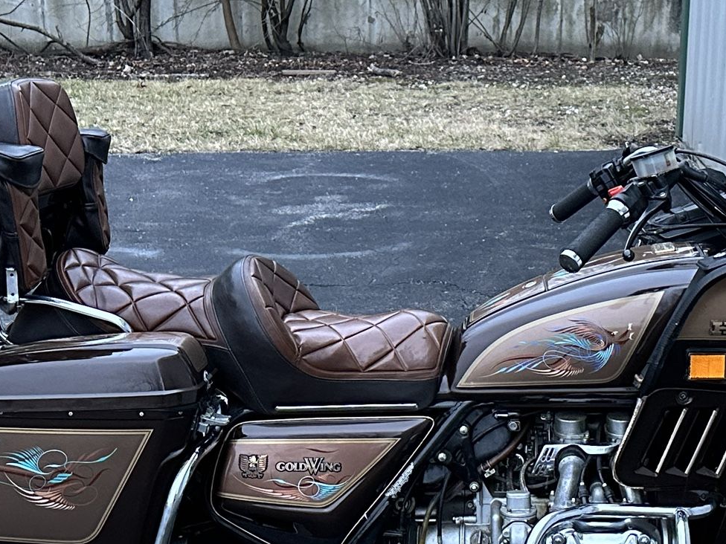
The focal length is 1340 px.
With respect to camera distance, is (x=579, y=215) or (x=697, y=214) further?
(x=579, y=215)

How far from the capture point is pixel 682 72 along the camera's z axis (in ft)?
30.7

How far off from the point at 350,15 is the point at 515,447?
11.3 metres

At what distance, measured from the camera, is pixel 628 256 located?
9.76 ft

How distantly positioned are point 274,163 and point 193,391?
6429 mm

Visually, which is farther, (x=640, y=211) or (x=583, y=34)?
(x=583, y=34)

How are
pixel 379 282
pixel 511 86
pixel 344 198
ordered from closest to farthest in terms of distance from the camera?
pixel 379 282
pixel 344 198
pixel 511 86

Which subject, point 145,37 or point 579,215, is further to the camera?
point 145,37

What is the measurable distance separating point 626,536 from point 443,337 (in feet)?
1.97

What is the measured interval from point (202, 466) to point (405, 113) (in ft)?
26.3

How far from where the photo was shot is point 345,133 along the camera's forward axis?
1012 centimetres

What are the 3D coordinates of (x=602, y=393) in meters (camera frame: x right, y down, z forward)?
(0.51, 0.26, 2.83)

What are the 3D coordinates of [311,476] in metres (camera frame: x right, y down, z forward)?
(-0.11, 0.45, 2.97)

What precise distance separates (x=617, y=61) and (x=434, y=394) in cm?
1117

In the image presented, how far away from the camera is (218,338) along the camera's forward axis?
309 centimetres

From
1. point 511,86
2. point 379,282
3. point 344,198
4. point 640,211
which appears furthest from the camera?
point 511,86

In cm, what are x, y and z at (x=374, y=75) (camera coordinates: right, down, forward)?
(11, -187, 1280)

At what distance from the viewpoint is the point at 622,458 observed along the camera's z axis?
9.42 ft

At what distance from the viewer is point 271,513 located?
9.91 ft

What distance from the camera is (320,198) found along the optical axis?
8.34m

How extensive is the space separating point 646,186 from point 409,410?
0.72 meters

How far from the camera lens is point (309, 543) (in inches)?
121

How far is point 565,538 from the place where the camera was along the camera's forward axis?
2.87 meters
